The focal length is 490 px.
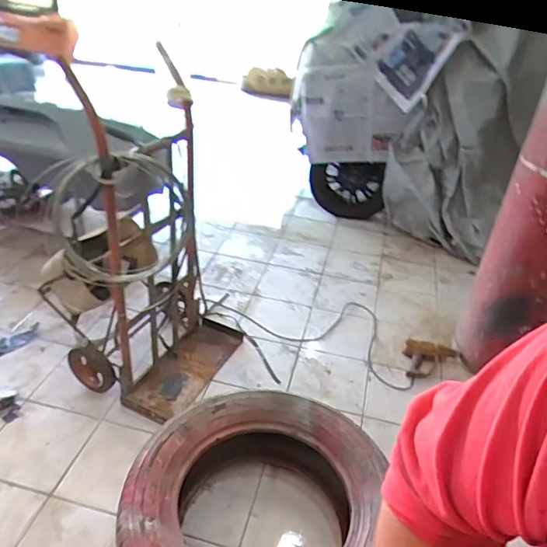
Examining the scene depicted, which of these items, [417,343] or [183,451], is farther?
[417,343]

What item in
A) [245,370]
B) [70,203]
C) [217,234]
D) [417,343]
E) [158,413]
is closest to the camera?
[158,413]

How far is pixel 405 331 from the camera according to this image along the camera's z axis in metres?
2.293

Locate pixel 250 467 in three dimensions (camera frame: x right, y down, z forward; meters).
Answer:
(-0.074, 0.624, 1.590)

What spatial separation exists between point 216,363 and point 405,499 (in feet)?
5.641

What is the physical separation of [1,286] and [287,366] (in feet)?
4.589

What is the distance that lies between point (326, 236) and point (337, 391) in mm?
1259

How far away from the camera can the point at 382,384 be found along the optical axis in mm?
1948

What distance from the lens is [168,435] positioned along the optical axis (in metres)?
1.403

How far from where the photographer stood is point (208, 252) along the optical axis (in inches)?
102.86

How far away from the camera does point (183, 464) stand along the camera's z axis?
1.350 m

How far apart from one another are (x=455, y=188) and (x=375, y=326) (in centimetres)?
102.9

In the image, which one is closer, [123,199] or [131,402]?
[131,402]

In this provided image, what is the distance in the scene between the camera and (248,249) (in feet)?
8.970

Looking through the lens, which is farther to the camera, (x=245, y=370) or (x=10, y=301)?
(x=10, y=301)

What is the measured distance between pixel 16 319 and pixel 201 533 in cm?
122.9

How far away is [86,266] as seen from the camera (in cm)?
146.8

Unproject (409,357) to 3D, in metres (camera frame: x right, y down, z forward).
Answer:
(0.569, 0.354, 2.072)

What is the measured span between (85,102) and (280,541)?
51.21 inches

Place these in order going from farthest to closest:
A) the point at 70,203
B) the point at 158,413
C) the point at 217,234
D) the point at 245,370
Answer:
1. the point at 217,234
2. the point at 70,203
3. the point at 245,370
4. the point at 158,413

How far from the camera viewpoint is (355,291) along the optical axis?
2523 mm

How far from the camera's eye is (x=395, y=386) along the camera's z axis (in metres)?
1.941

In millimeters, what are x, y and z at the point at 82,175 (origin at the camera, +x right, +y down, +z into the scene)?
(-786, -405, 2037)
